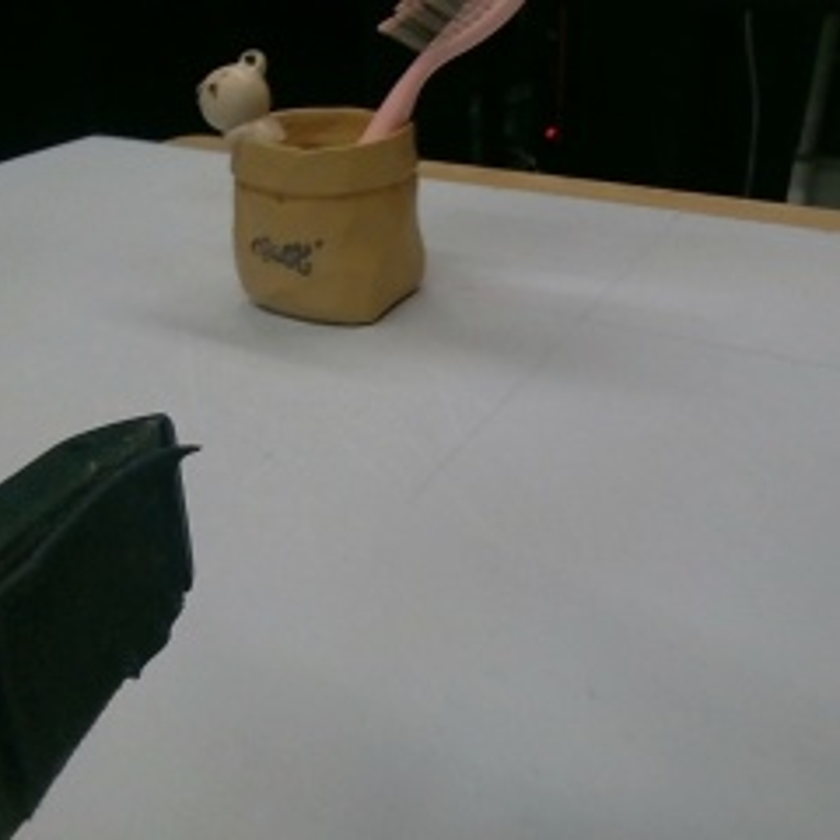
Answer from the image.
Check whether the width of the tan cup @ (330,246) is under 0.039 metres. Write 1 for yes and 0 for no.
0
